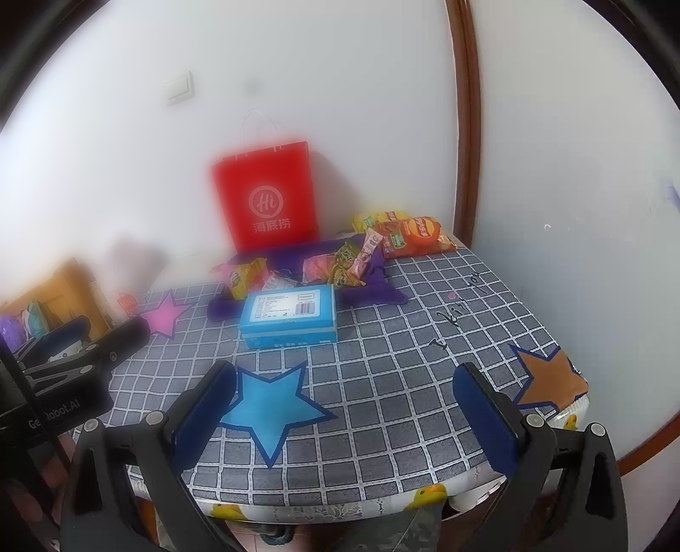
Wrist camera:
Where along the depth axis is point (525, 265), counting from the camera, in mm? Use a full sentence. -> From the viewpoint of this photo, point (525, 265) is 560 mm away.
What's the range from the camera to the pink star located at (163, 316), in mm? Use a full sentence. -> Along the camera's viewing axis, the pink star located at (163, 316) is 501 mm out.
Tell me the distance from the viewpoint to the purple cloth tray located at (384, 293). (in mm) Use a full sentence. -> The range from the camera to the purple cloth tray located at (384, 293) is 475 mm.
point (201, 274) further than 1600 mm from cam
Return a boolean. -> False
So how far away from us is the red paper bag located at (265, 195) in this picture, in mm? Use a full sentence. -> From the viewpoint of this photo, the red paper bag located at (265, 195) is 567 mm away.
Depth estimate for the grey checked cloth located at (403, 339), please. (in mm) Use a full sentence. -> The grey checked cloth located at (403, 339) sits 411 mm from the camera.
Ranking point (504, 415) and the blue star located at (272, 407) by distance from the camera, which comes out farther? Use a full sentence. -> Between point (504, 415) and the blue star located at (272, 407), the greater distance from the camera belongs to the blue star located at (272, 407).
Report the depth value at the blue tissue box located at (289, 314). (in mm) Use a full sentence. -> The range from the camera to the blue tissue box located at (289, 314) is 398 mm.
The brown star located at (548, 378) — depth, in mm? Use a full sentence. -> The distance between the lens and the brown star located at (548, 378) is 296 mm.
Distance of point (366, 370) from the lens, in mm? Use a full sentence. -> The distance between the lens and point (366, 370) is 369 mm.
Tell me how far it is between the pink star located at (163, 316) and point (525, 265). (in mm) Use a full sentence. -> The direct distance between the pink star located at (163, 316) and point (525, 265) works out to 900 mm.
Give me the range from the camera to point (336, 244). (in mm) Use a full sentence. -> Relative to the camera, point (336, 244) sits at a depth of 633 mm.
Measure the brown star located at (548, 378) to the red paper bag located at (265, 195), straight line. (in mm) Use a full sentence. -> The straight-line distance between the brown star located at (548, 378) and the red paper bag located at (265, 195) is 672 mm.
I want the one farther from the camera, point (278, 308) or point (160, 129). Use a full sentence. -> Between point (278, 308) and point (160, 129), the more distant from the lens is point (160, 129).
